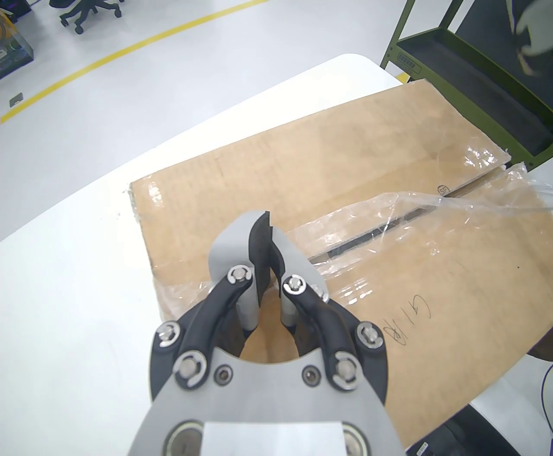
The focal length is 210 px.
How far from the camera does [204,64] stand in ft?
4.72

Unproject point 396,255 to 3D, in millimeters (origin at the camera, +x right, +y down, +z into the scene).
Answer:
(95, 19, 152)

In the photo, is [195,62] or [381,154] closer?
[381,154]

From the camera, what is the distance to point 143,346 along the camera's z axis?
0.907 ft

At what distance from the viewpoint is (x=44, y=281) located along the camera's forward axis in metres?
0.31

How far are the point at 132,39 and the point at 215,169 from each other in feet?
7.65

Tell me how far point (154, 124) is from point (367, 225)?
1491mm

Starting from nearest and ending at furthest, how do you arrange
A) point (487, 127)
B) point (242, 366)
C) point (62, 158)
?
point (242, 366)
point (487, 127)
point (62, 158)

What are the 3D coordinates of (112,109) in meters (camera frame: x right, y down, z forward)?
(-1.026, -0.792, 1.285)

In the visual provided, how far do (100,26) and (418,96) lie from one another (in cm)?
281.6

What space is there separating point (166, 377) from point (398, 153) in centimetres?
22.0

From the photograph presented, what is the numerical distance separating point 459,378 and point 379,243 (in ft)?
0.34

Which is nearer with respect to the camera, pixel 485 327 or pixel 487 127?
pixel 485 327

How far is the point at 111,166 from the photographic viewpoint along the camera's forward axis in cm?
113.8

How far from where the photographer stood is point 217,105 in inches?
51.07

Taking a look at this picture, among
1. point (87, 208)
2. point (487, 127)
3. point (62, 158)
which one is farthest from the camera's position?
point (62, 158)

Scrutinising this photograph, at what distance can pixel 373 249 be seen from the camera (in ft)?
0.50

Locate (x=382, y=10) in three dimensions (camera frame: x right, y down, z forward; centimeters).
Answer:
(108.3, -209.7, 176.7)

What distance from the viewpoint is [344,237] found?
15.6cm

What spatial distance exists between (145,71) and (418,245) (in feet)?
6.51

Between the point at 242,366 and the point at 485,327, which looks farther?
the point at 485,327

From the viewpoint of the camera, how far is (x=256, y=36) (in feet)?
5.11

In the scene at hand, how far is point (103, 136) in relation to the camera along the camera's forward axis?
1.21m
